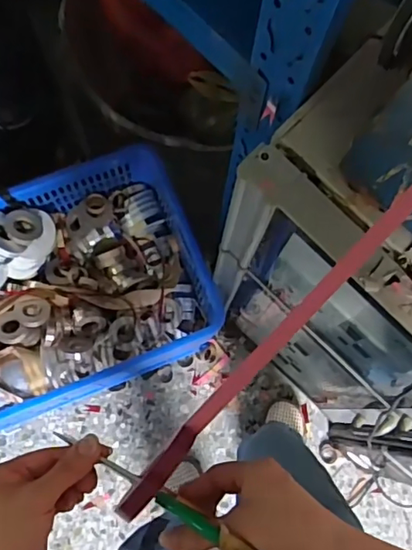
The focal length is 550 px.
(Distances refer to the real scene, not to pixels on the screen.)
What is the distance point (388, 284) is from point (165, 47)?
103.5cm

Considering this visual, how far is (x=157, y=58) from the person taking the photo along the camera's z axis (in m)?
1.43

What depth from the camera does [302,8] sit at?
0.52 m

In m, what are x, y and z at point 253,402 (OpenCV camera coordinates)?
(0.122, 0.325, 1.349)

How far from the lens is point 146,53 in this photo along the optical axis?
4.694 ft

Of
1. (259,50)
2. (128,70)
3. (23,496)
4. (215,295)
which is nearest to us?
(23,496)

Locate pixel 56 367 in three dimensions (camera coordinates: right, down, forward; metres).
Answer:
(-0.326, 0.205, 1.192)

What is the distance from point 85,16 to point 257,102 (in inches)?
35.29

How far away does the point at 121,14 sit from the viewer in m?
1.41

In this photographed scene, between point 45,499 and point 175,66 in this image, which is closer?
point 45,499

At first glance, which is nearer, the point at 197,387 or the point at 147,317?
the point at 147,317

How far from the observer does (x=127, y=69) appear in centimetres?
145.4

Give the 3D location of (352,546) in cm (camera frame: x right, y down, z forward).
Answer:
(10.2, 19.0, 35.7)

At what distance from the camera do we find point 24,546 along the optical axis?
365mm

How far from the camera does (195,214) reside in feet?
4.58

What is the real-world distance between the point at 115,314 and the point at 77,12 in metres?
0.73

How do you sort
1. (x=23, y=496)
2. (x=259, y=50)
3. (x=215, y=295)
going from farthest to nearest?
(x=215, y=295) → (x=259, y=50) → (x=23, y=496)

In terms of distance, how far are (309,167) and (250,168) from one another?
64 millimetres

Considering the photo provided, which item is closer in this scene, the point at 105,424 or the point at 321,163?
the point at 321,163

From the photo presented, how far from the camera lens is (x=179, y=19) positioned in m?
0.70

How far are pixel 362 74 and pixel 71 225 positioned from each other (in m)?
0.80

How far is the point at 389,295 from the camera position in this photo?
581mm

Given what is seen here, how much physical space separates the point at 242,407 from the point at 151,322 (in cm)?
32.8
